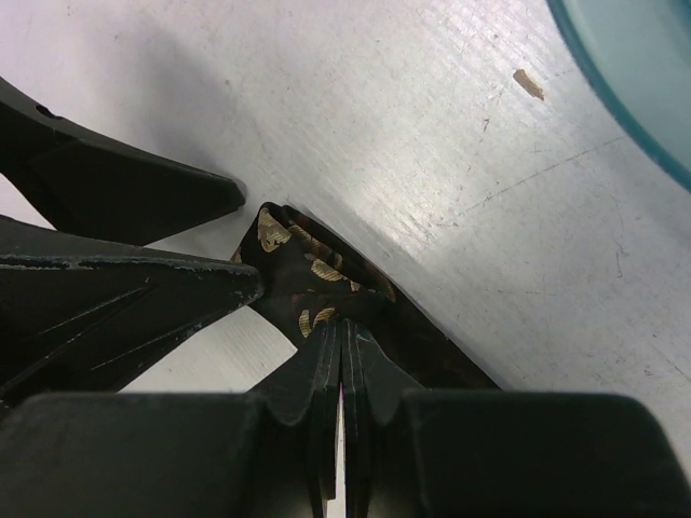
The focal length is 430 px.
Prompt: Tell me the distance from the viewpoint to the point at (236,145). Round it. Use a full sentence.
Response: The range from the camera to the point at (236,145) is 0.19 metres.

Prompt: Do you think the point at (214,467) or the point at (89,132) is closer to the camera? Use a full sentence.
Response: Of the point at (214,467) and the point at (89,132), the one in front from the camera's view is the point at (214,467).

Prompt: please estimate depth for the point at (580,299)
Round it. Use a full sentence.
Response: The point at (580,299) appears at a camera distance of 0.14 metres.

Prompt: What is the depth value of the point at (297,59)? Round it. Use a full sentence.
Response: The scene depth at the point at (297,59) is 0.17 metres.

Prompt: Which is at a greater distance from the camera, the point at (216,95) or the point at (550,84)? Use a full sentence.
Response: When the point at (216,95) and the point at (550,84) are compared by camera distance, the farther is the point at (216,95).

